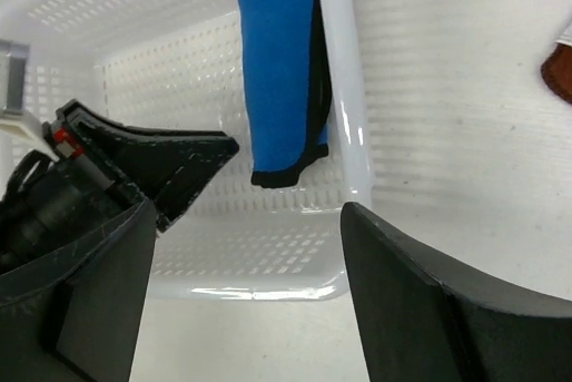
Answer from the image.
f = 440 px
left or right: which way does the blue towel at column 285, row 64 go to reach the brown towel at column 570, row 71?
Right

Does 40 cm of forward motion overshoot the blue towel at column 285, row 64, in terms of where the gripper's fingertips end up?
Yes

